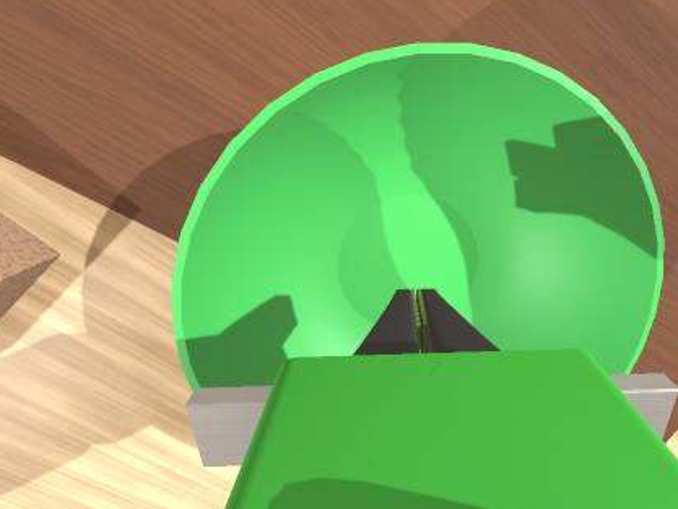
**how much the gripper must go left-right, up-down and front-back for touching the bowl @ (420, 207)?**
0.8cm right, then 1.9cm up, then 7.0cm forward

**Is the surface at (67, 371) within a radius of 50cm around the gripper fingertips? Return a boolean.**
true

**Looking through the wrist camera, do I go up or down to face the surface at (78, 119) head-on?**
up

